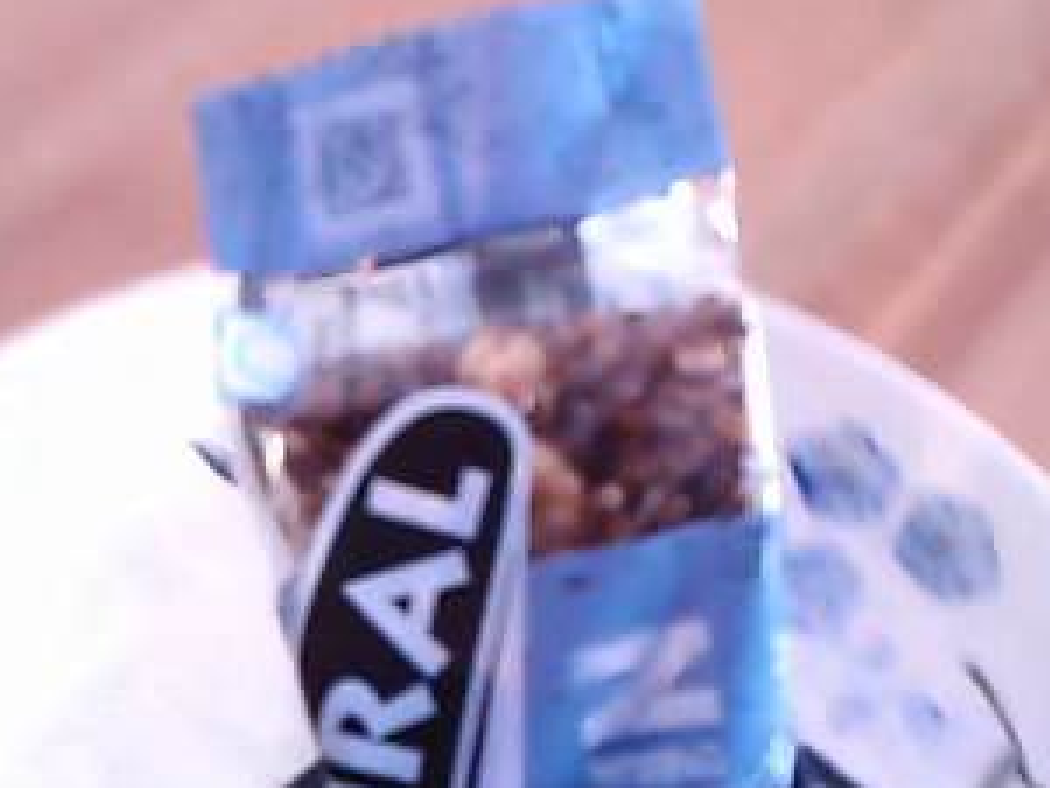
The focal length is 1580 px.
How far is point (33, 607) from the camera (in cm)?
21.2
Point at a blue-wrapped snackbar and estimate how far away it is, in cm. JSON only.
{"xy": [484, 334], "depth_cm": 11.8}
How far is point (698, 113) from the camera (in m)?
0.117
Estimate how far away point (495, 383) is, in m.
0.117
